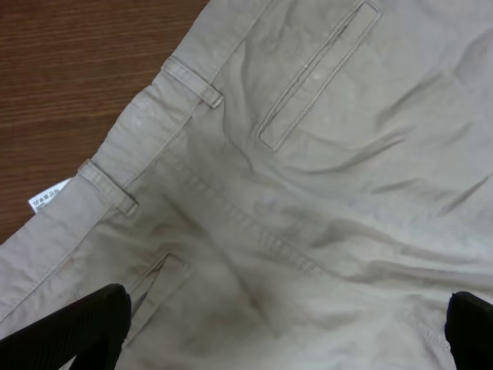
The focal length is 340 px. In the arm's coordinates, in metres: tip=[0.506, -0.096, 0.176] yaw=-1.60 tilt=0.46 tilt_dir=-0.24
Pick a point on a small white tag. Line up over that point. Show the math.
Small white tag: pixel (49, 195)
Going straight down, the gripper lands at: (266, 222)
Error right in the picture ~ -0.172 m
Error up in the picture ~ 0.023 m
Picture right, in the arm's axes = (cos(yaw), sin(yaw)) = (cos(-1.60), sin(-1.60)) = (-0.029, -1.000)
Picture up, in the arm's axes = (-sin(yaw), cos(yaw)) = (1.000, -0.029)
Move = error right * picture right + error up * picture up = -0.172 * (-0.029, -1.000) + 0.023 * (1.000, -0.029) = (0.028, 0.171) m
New position = tip + move = (0.506, -0.096) + (0.028, 0.171) = (0.534, 0.075) m
Distance to move = sqrt(0.028**2 + 0.171**2) = 0.173 m
Lined up already (within 0.02 m)? 0.173 >= 0.02, so no
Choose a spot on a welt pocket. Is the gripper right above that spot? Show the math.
Welt pocket: pixel (314, 76)
Going straight down, the gripper lands at: (266, 222)
Error right in the picture ~ 0.040 m
Error up in the picture ~ 0.127 m
Picture right, in the arm's axes = (cos(yaw), sin(yaw)) = (cos(-1.60), sin(-1.60)) = (-0.029, -1.000)
Picture up, in the arm's axes = (-sin(yaw), cos(yaw)) = (1.000, -0.029)
Move = error right * picture right + error up * picture up = 0.040 * (-0.029, -1.000) + 0.127 * (1.000, -0.029) = (0.126, -0.044) m
New position = tip + move = (0.506, -0.096) + (0.126, -0.044) = (0.632, -0.140) m
Distance to move = sqrt(0.126**2 + (-0.044)**2) = 0.133 m
Lined up (within 0.02 m)? 0.133 >= 0.02, so no
